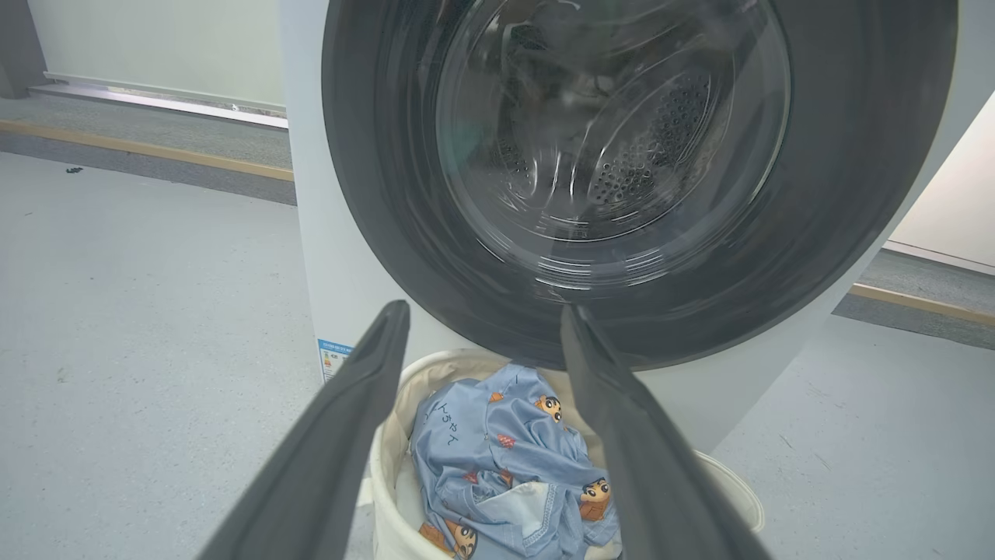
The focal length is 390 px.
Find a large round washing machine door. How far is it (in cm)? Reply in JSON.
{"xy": [373, 195], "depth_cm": 37.7}
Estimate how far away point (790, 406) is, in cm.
78.5
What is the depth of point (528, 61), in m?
0.338
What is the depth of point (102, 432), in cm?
53.7
